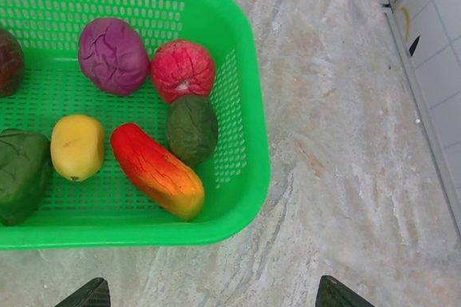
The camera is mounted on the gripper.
Considering the location of the dark-green toy vegetable seen at (4,179), what displacement along the camera's left/right, up/down and forward/back would the wrinkled maroon toy food seen at (183,68) need to reach it? (in cm) Positive means right and up and forward. -14.5, -11.4, -6.2
Using the wrinkled maroon toy food seen at (183,68) as the anchor, say whether the green basket seen at (99,211) is right or left of it in the image. left
i'm wondering: would 16 cm forward leave the fingertips short of the green basket seen at (99,211)? Answer yes or no. Yes.
